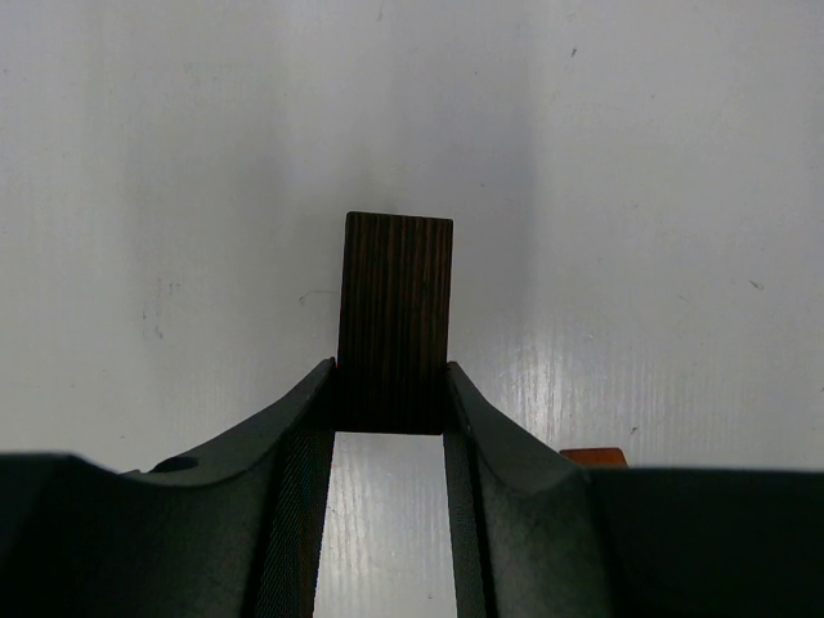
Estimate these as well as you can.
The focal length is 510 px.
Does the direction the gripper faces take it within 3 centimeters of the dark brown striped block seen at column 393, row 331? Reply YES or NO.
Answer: YES
